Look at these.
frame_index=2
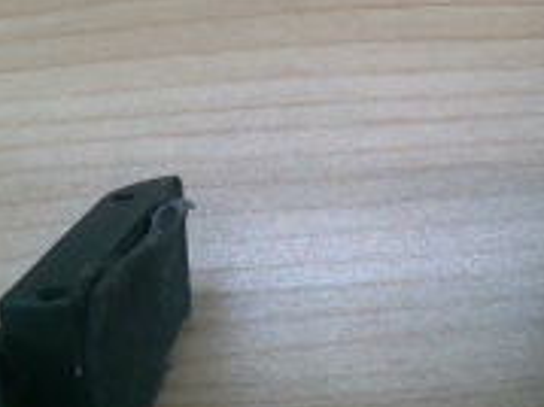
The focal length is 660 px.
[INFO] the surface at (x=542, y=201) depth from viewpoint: 0.112 metres.
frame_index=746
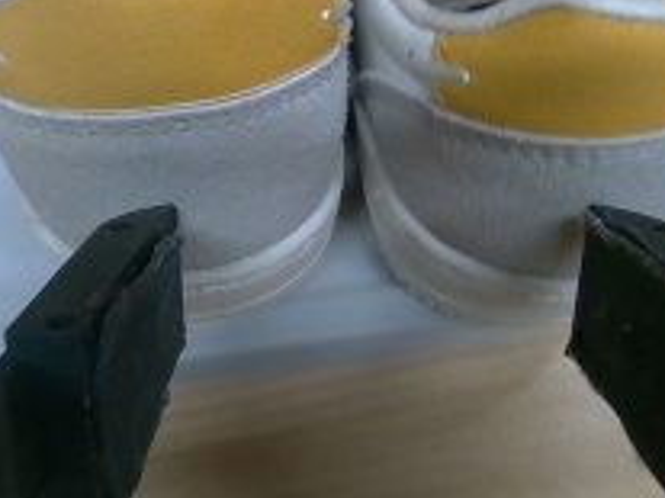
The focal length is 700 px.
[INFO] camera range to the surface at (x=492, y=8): 0.103 metres.
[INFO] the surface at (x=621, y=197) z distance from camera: 0.098 metres.
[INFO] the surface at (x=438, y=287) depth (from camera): 0.133 metres.
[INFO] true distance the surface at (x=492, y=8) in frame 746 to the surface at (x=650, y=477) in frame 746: 0.094 metres.
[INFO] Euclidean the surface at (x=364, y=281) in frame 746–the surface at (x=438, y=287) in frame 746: 0.015 metres.
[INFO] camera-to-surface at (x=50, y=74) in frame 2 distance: 0.134 metres.
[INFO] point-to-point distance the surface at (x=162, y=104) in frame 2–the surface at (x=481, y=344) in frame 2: 0.073 metres.
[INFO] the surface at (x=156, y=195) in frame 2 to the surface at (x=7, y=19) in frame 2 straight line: 0.077 metres.
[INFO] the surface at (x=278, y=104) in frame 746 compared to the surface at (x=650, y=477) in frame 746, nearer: The surface at (x=278, y=104) in frame 746.
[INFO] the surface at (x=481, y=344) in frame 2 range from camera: 0.102 metres.
